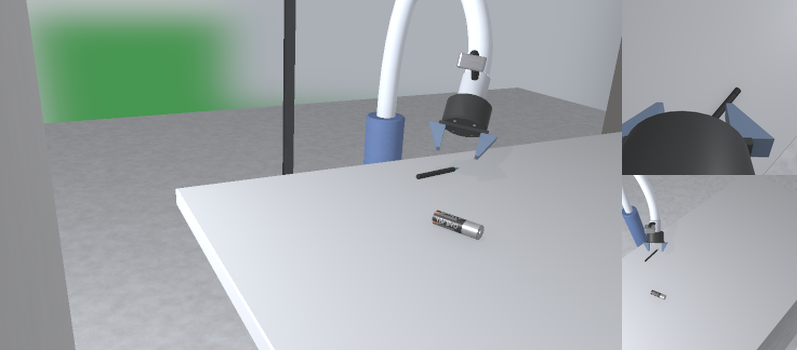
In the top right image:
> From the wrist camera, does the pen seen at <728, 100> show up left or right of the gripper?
right
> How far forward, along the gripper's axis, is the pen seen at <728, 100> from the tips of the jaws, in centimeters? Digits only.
4.1
